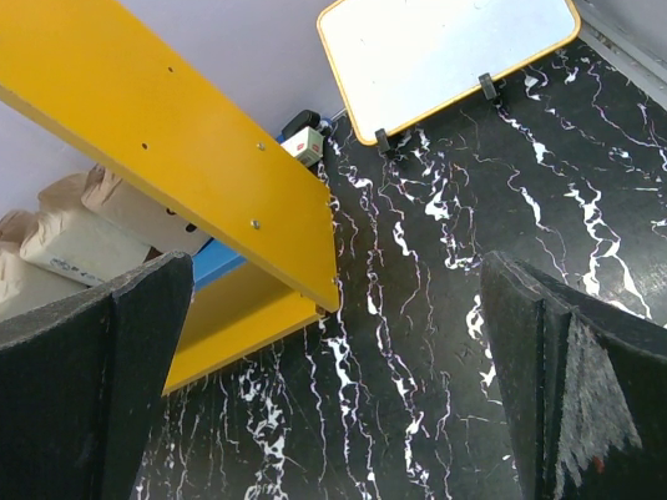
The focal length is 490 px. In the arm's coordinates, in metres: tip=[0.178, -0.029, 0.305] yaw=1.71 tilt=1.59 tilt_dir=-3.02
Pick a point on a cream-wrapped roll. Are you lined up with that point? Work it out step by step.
Cream-wrapped roll: pixel (70, 243)
Where the gripper would land, going straight down: (601, 457)
Gap right in the picture ≈ -0.387 m
Gap up in the picture ≈ 0.212 m
Picture right, in the arm's axes = (cos(yaw), sin(yaw)) = (cos(1.71), sin(1.71)) = (-0.139, 0.990)
Picture up, in the arm's axes = (-sin(yaw), cos(yaw)) = (-0.990, -0.139)
Move = gap right × picture right + gap up × picture up = -0.387 × (-0.139, 0.990) + 0.212 × (-0.990, -0.139) = (-0.156, -0.413) m
New position = tip + move = (0.178, -0.029) + (-0.156, -0.413) = (0.022, -0.442) m
Length of the move = √((-0.156)² + (-0.413)²) = 0.441 m
Lined up (within 0.02 m)? 0.441 ≥ 0.02, so no
